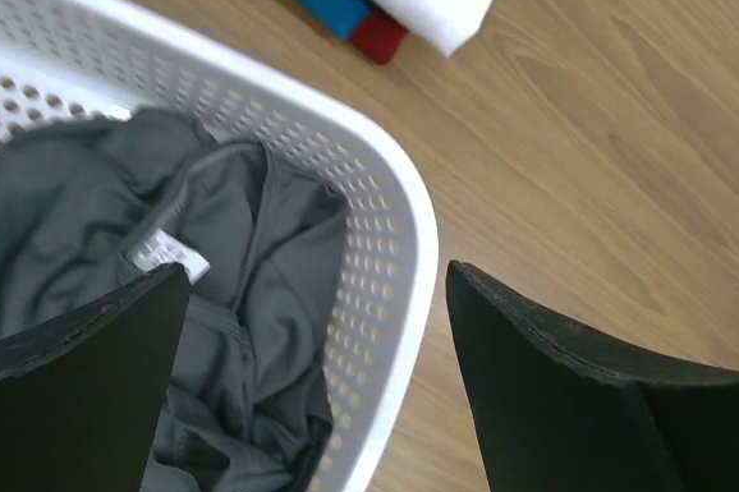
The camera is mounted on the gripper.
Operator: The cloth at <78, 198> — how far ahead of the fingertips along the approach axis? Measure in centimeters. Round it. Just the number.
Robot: 7
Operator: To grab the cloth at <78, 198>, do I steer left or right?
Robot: left
